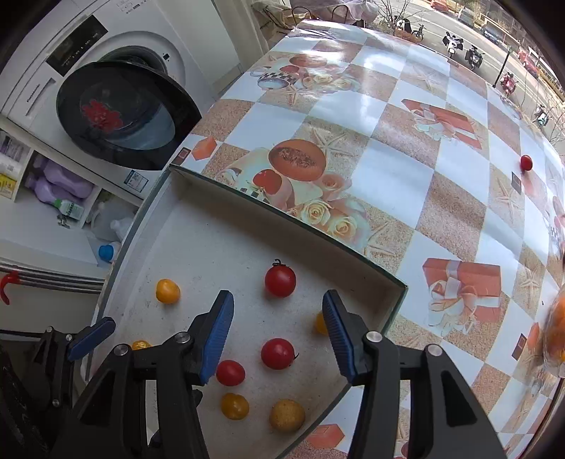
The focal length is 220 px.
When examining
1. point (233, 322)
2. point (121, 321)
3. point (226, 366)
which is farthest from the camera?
point (121, 321)

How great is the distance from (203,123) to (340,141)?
0.162 m

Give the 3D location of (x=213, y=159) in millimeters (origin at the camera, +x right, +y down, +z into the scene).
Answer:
(-65, -84, 203)

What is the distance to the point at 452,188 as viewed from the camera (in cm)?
14.1

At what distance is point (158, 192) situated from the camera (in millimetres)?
172

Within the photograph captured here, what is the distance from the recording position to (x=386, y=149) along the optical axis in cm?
16.4

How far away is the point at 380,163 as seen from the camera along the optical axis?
163 mm

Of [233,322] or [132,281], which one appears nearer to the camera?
[233,322]

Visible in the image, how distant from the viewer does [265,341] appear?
0.149 metres

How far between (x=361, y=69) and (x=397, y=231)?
213 millimetres

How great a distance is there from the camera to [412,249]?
143 millimetres

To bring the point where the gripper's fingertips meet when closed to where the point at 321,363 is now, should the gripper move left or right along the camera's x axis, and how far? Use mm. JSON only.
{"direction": "right", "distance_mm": 31}

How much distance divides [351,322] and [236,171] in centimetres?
16.2

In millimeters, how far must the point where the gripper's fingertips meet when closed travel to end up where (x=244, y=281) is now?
43

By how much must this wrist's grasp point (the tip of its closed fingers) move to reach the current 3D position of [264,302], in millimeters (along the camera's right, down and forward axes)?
(-10, 9, 27)

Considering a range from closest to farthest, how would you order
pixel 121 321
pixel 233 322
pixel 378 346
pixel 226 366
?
pixel 378 346 < pixel 226 366 < pixel 233 322 < pixel 121 321

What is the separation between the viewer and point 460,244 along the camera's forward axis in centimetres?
13.1

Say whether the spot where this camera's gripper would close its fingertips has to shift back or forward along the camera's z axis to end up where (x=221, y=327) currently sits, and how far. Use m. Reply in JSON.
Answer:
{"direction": "back", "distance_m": 0.035}

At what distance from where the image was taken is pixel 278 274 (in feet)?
0.467

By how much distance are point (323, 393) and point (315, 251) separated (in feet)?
0.360

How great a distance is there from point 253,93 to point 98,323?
0.290 m

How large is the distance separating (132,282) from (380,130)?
0.290 meters

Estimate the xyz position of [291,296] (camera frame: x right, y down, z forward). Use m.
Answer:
(0.010, 0.040, 0.154)

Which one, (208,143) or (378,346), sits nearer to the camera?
(378,346)

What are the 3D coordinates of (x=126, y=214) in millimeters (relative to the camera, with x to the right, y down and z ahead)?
(-659, -118, 782)

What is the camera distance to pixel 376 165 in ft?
0.535

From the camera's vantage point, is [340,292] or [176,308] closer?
[340,292]
